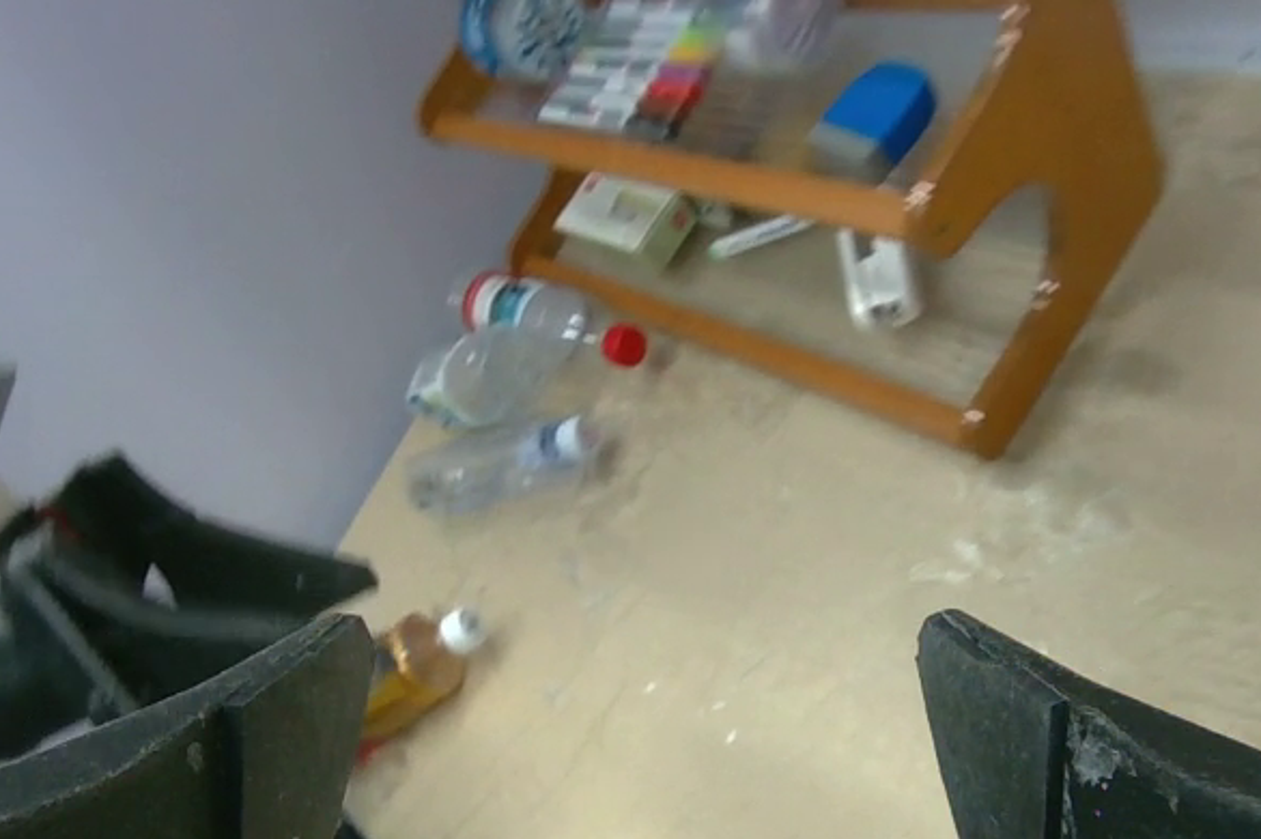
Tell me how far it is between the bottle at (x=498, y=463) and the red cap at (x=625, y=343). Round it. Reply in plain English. Looks like 16 cm.
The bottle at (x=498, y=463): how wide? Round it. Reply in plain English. 6 cm, roughly.
